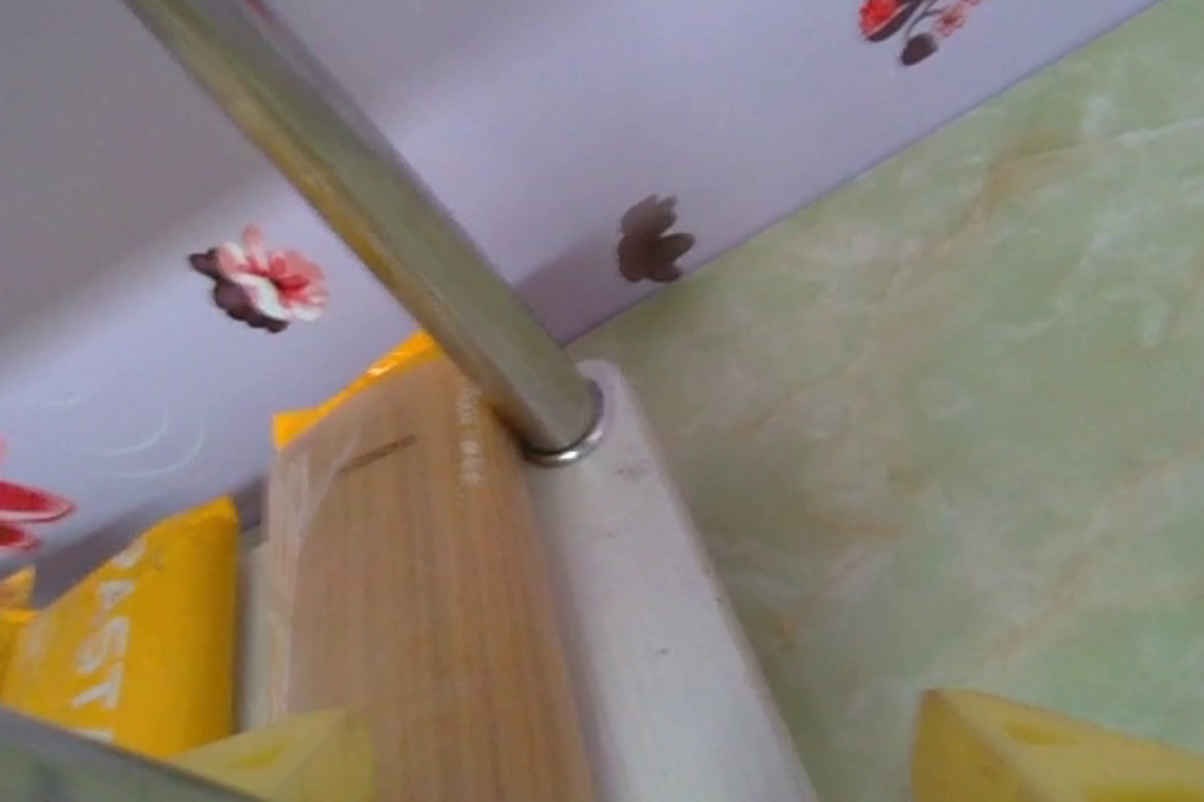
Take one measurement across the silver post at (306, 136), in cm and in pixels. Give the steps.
Real span ≈ 2.0 cm
Opposite edges: (276, 164), (348, 99)
Span in pixels = sqrt((348 - 276)^2 + (164 - 99)^2) = 97 px
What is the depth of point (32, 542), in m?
0.359
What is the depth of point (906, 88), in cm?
33.3
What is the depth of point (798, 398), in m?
0.305
